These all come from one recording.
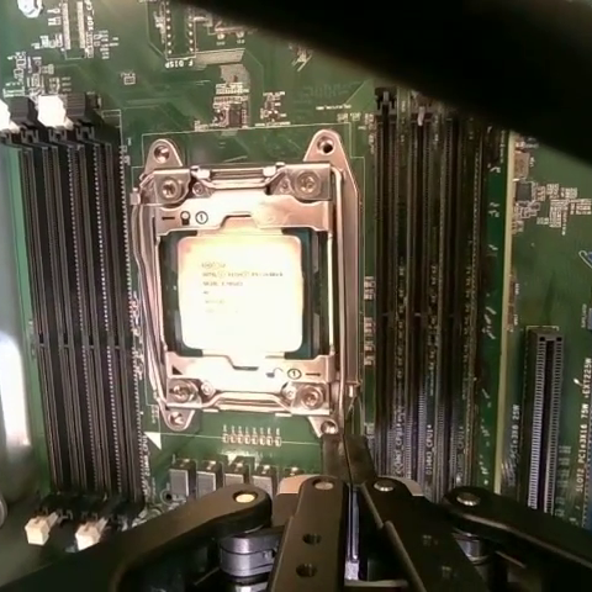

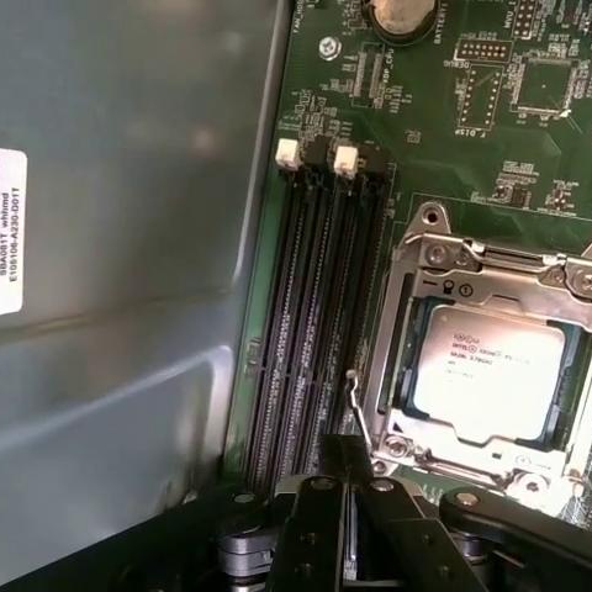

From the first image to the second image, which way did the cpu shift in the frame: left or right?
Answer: right
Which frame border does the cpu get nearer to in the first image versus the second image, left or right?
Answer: left
